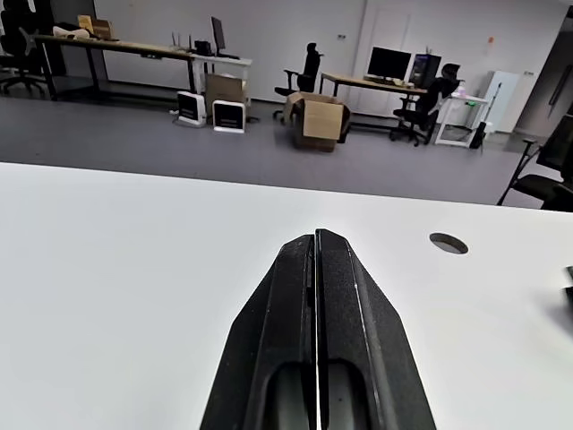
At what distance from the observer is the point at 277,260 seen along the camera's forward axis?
80 mm

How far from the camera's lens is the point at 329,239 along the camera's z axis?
3.36 inches

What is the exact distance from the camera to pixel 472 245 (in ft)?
1.475

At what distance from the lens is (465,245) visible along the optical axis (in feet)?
1.462

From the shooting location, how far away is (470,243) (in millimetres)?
454

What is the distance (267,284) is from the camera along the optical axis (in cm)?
7.3

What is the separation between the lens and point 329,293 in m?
0.065

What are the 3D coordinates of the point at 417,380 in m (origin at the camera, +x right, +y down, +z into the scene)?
(0.025, 0.030, 0.054)

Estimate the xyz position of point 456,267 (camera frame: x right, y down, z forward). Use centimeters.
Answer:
(23.4, 5.4, 39.4)

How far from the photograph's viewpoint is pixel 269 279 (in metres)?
0.074

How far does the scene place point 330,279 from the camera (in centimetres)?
6.9

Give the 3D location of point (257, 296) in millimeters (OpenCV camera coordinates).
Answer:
(-10, 17, 69)
